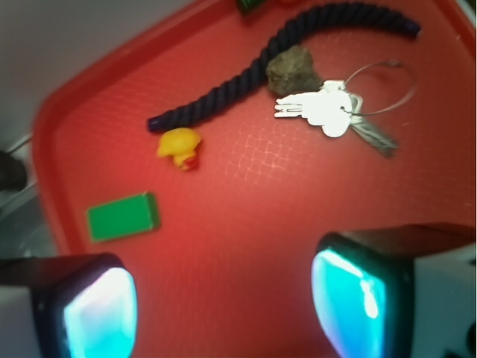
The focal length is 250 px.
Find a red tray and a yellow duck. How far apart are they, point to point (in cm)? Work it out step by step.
Red tray: pixel (222, 272), depth ≈ 19.3 cm
Yellow duck: pixel (177, 143), depth ≈ 18.0 cm
Difference in the image plane ≈ 10.5 cm
Depth difference = 19.3 − 18.0 = 1.3 cm
Distance = √(difference in the image plane² + depth difference²) = √(10.5² + 1.3²) = 10.6 cm
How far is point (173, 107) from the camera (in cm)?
20.8
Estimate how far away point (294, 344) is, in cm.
18.0
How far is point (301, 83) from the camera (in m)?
0.173
